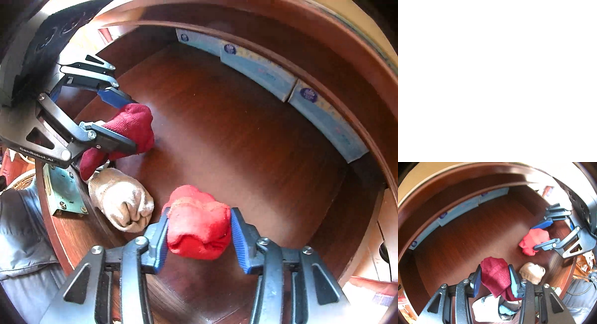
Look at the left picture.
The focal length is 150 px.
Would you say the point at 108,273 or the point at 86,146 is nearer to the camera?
the point at 108,273

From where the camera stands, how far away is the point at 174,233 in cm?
8.3

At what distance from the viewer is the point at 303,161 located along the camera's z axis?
0.477ft

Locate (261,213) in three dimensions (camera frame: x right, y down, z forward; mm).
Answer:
(59, 40, 137)

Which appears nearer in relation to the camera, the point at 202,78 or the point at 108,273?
the point at 108,273

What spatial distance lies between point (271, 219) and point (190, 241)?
9.0 centimetres

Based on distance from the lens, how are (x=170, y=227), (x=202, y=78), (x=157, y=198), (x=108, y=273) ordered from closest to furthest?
1. (x=108, y=273)
2. (x=170, y=227)
3. (x=157, y=198)
4. (x=202, y=78)

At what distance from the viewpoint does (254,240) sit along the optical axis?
0.237 ft

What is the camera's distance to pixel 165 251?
3.03 inches

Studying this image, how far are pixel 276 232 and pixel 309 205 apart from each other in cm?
4.9

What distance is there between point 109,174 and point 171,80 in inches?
6.49

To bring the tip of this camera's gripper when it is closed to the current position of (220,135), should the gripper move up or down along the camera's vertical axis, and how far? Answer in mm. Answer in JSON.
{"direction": "up", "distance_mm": 77}

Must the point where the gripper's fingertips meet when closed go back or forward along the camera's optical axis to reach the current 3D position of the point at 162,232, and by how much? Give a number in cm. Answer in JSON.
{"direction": "back", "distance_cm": 4.6}

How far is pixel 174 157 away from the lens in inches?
6.45

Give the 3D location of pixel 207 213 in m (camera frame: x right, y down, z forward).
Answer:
(0.004, 0.028, 0.100)

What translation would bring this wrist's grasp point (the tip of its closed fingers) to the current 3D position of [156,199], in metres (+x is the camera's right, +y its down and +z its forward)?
(-0.048, -0.007, 0.024)

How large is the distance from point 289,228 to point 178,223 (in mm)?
113

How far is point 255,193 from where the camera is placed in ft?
0.469

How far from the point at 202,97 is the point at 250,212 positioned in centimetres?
15.0

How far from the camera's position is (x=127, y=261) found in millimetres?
54

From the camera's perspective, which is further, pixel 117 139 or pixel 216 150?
pixel 216 150

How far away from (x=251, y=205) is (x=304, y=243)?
0.251 feet

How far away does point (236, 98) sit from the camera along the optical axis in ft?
0.582

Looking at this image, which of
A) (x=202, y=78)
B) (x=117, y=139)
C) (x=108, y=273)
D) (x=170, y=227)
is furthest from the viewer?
(x=202, y=78)

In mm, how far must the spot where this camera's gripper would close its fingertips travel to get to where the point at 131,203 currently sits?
66

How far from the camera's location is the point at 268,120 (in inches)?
6.46

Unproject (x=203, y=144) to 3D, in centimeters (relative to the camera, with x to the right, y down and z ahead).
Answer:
(0.3, -3.0, 16.4)
